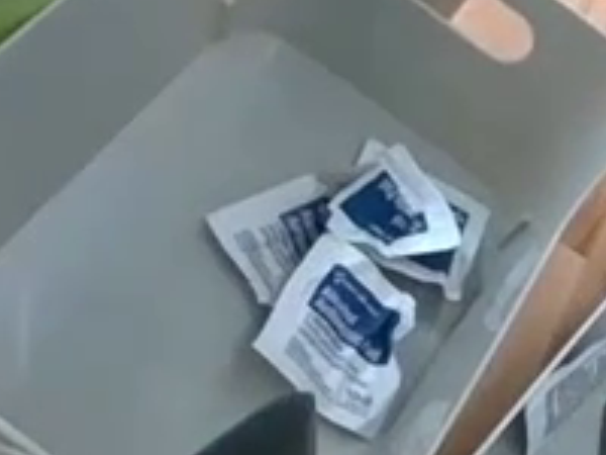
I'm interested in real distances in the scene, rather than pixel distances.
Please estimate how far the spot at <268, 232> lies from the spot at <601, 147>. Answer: ~4.1 in
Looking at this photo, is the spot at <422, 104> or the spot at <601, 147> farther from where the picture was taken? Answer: The spot at <422, 104>
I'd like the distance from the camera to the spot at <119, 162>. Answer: ~12.4 in
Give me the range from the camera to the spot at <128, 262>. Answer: ~11.8 in
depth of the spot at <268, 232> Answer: ~12.2 in
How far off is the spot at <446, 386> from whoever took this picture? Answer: ~11.0 in
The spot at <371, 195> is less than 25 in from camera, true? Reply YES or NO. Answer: YES
